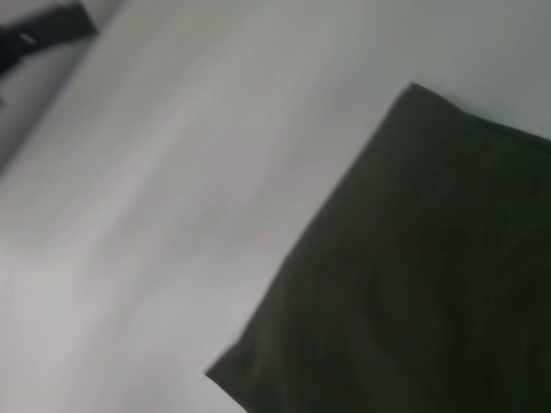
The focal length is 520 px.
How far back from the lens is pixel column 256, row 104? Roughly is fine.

Looks like 45 cm.

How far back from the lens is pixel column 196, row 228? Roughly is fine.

Looks like 43 cm.

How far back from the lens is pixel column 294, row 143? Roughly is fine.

Looks like 40 cm.

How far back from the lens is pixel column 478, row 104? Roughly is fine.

Looks like 33 cm.

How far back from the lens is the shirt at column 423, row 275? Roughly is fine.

Looks like 31 cm.

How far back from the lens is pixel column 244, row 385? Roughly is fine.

Looks like 35 cm.

